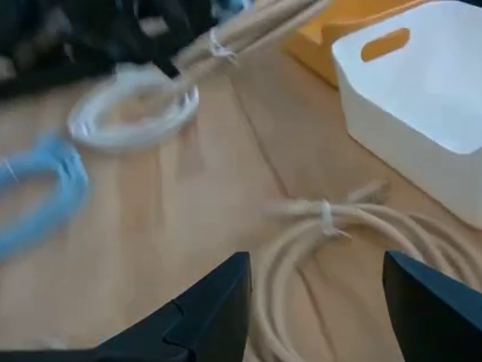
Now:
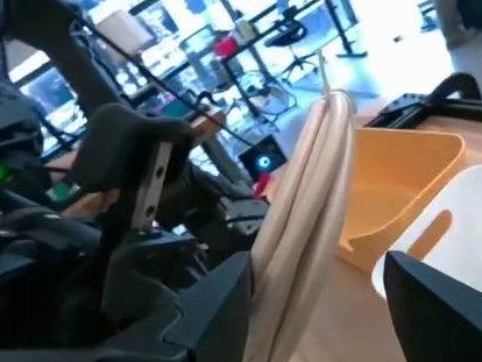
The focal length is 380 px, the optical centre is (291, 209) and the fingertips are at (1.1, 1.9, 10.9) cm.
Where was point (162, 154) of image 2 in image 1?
out of view
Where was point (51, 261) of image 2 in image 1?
out of view
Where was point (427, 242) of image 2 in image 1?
[379, 49]
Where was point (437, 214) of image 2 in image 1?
[396, 28]
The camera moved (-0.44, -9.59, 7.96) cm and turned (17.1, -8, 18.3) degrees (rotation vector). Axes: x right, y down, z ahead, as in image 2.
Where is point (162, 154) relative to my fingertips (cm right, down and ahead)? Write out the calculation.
In image 1: out of view, so can't triangulate
Estimated depth ≈ 17.8 cm
Right of the camera = (x - centre x) * depth / focal length = (162 - 291) * 17.8 / 380 = -6.0 cm
Down from the camera = (y - centre y) * depth / focal length = (154 - 209) * 17.8 / 380 = -2.6 cm
Offset = (right, down, depth) - fingertips = (-6.0, -2.6, 17.8) - (1.1, 1.9, 10.9) = (-7.1, -4.5, 6.9) cm
Between the fingers? no
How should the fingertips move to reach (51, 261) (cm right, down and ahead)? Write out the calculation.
In image 1: out of view, so can't triangulate
Estimated depth ≈ 16.6 cm
Right of the camera = (x - centre x) * depth / focal length = (51 - 291) * 16.6 / 380 = -10.5 cm
Down from the camera = (y - centre y) * depth / focal length = (261 - 209) * 16.6 / 380 = 2.3 cm
Offset = (right, down, depth) - fingertips = (-10.5, 2.3, 16.6) - (1.1, 1.9, 10.9) = (-11.6, 0.4, 5.7) cm
Between the fingers? no
